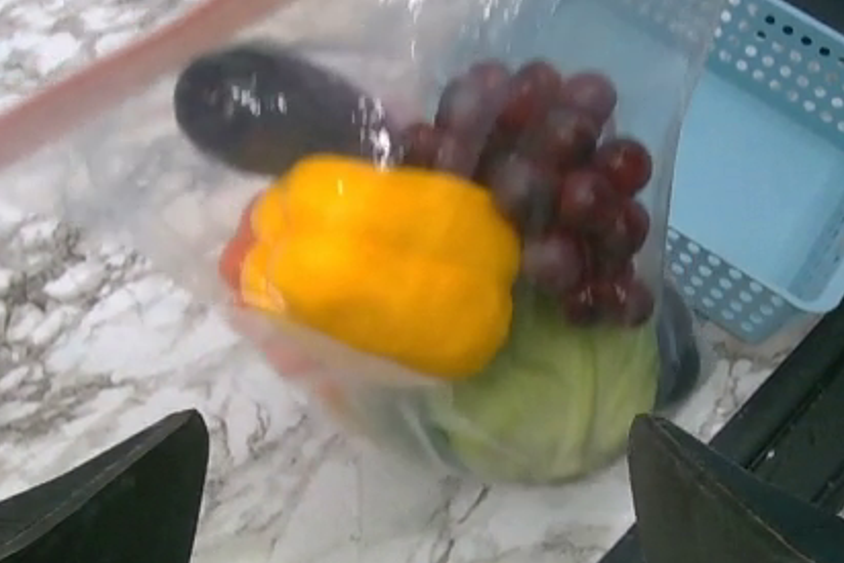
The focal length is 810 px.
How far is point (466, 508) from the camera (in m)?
0.499
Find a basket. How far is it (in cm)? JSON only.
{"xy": [808, 134], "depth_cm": 62.1}
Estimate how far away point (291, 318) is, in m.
0.240
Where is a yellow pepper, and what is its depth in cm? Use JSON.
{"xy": [394, 263], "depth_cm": 23.9}
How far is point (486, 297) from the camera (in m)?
0.253
